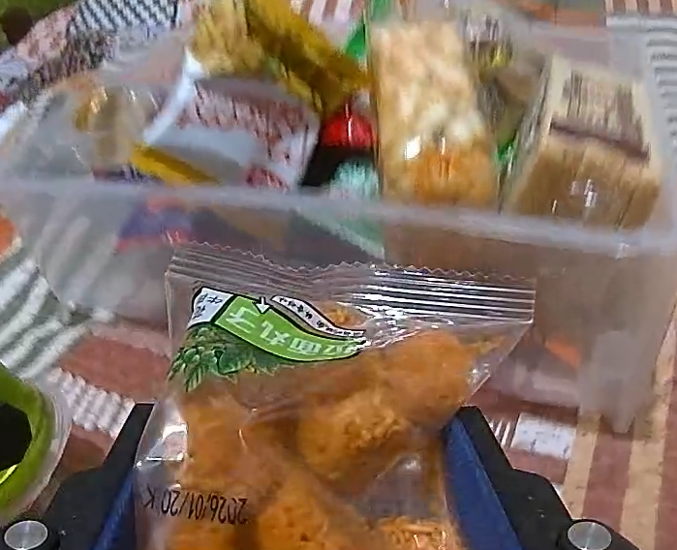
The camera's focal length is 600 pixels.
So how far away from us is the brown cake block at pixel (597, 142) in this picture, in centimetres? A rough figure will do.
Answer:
15 centimetres
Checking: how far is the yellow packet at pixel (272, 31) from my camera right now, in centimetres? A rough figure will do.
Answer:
19 centimetres
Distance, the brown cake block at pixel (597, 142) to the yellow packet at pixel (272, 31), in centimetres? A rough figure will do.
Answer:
11 centimetres
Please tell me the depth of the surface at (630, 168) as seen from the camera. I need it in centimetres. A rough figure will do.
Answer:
15 centimetres
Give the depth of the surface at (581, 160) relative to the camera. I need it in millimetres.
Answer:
151 millimetres
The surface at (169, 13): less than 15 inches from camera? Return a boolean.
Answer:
False
